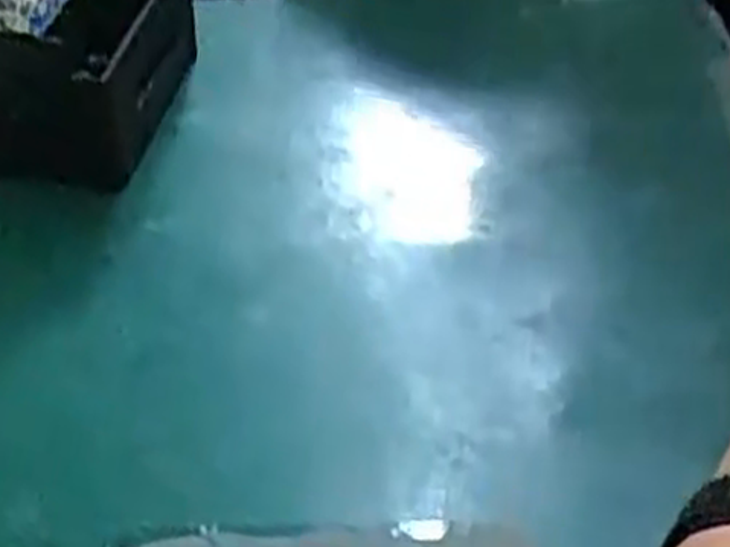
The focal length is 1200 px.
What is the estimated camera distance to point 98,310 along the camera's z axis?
0.470 m

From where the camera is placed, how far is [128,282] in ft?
1.568

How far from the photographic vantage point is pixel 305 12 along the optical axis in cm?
64.7

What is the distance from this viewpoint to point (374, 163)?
1.773 ft

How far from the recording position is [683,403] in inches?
16.95

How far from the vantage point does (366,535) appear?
1.255ft

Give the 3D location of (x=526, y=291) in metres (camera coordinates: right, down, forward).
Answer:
(0.063, 0.007, 0.467)

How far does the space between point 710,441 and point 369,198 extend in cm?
18.0

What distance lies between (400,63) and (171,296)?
21.3 cm

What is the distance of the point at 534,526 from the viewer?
15.19 inches

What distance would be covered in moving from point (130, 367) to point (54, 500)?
2.59 inches

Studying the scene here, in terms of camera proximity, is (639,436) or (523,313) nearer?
(639,436)

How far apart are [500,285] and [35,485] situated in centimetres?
19.2

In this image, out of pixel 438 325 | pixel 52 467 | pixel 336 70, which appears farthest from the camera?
pixel 336 70

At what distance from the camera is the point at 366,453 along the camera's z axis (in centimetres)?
40.5

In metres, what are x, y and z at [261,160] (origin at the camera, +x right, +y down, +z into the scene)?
(-0.047, -0.051, 0.552)

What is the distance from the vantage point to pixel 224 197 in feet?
1.721

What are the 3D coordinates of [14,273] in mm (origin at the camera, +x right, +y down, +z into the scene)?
(-143, 0, 489)

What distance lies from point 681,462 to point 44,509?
21.5 cm

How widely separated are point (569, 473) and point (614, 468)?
0.053 ft

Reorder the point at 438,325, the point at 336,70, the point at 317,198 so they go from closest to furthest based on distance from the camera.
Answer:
the point at 438,325
the point at 317,198
the point at 336,70

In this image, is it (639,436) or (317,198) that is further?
(317,198)

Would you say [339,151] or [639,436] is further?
[339,151]
